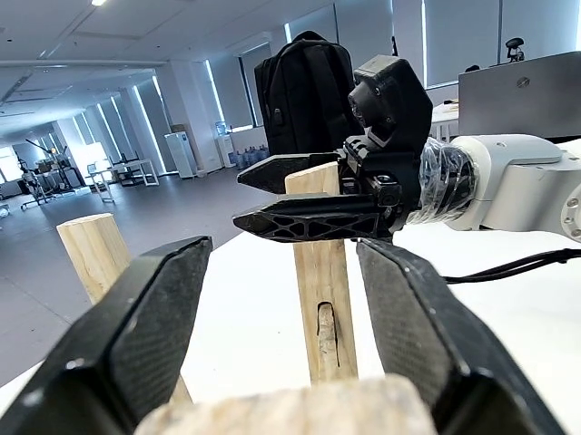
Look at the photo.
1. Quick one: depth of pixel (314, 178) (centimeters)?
16.4 cm
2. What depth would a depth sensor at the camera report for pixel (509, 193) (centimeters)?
17.0 cm
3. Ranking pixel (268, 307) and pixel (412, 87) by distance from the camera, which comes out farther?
pixel (268, 307)
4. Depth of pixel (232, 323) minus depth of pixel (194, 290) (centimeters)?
33.7 cm
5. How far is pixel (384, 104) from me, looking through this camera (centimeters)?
15.3 cm
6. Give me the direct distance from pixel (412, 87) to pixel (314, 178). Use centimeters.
7.2 cm
